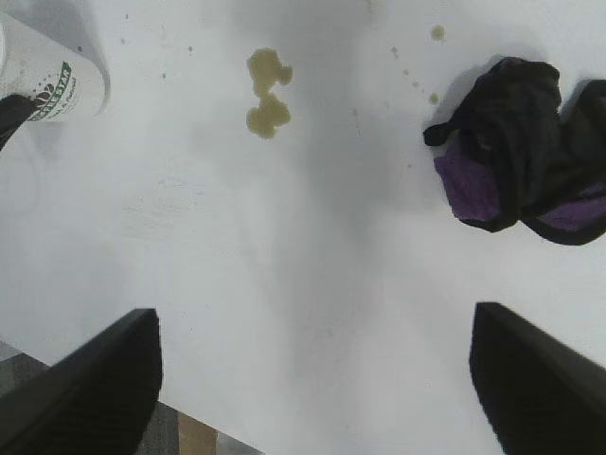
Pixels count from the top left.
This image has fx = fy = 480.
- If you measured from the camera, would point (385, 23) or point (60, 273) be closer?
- Point (385, 23) is closest.
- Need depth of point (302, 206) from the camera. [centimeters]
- Its depth is about 35.4 cm.
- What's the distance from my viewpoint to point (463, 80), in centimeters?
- 28.5 cm or so.
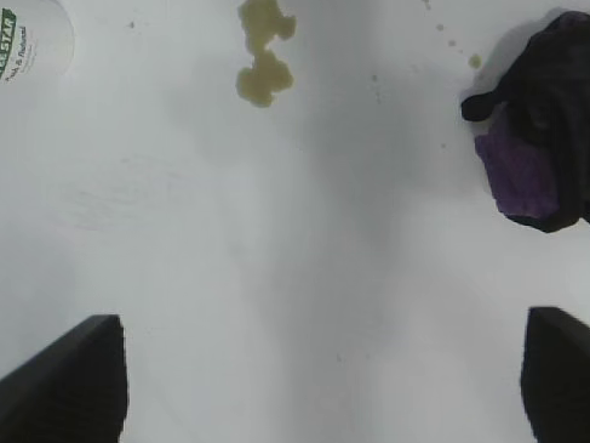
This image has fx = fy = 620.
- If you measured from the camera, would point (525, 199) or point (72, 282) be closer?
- Point (525, 199) is closest.
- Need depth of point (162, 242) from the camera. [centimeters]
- Its depth is about 41.6 cm.
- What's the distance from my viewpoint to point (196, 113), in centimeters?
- 38.6 cm or so.
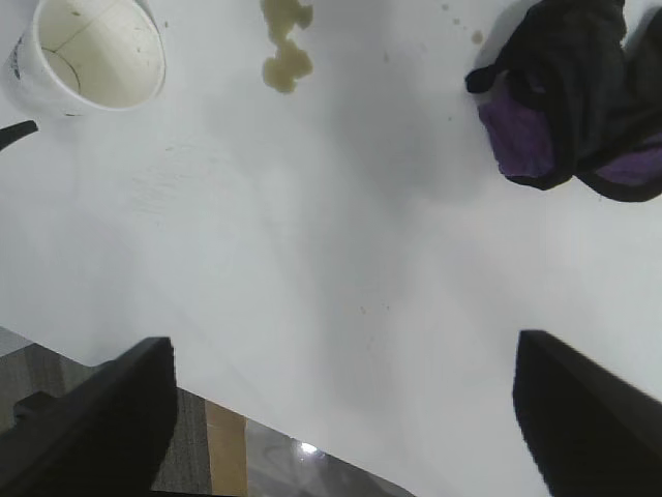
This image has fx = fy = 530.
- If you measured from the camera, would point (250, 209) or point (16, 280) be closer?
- Point (250, 209) is closest.
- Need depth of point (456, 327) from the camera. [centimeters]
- Its depth is about 32.3 cm.
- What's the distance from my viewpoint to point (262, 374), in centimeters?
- 41.4 cm or so.
